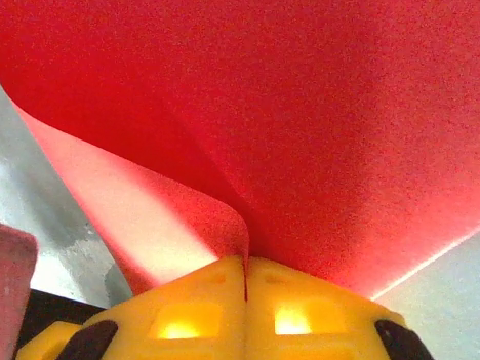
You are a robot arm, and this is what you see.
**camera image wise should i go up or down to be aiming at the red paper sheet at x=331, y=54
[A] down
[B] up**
B

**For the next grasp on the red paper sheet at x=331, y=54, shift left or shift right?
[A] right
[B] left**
A

